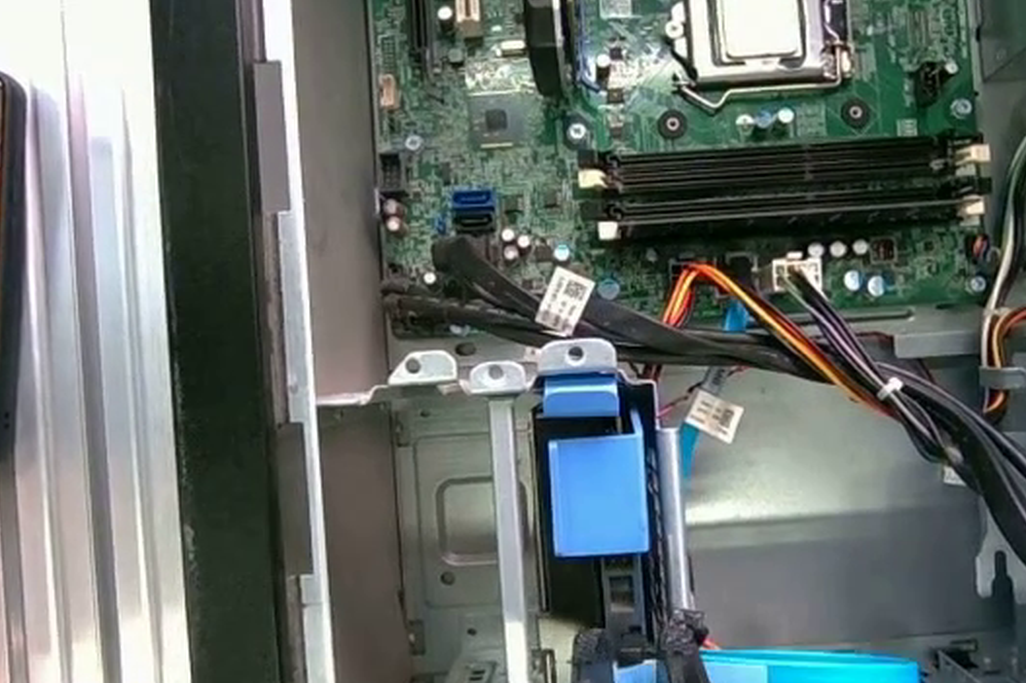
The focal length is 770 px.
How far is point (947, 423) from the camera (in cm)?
25.5
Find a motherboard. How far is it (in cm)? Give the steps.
Position in the image: (635, 82)
Edge pixels: (374, 100), (974, 100)
Size in the image = 974 − 374 = 600 px
Actual size ≈ 24.7 cm
Distance from the camera = focal length × actual size ÷ size in the image = 770 × 24.7 ÷ 600 = 31.7 cm
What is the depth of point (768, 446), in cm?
33.4
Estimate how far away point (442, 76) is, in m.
0.32
